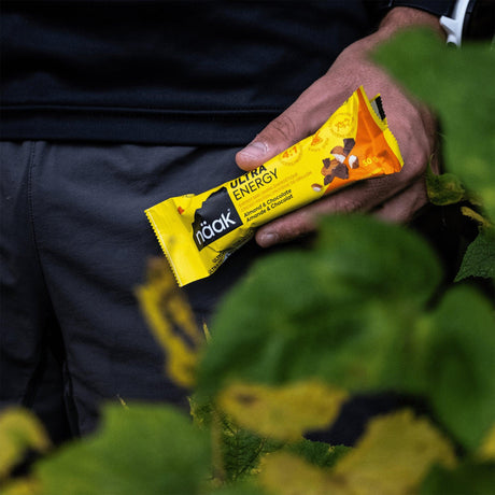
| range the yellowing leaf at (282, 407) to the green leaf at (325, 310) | 56 mm. |
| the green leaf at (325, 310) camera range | 382 mm. |
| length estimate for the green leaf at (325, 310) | 121 mm. |
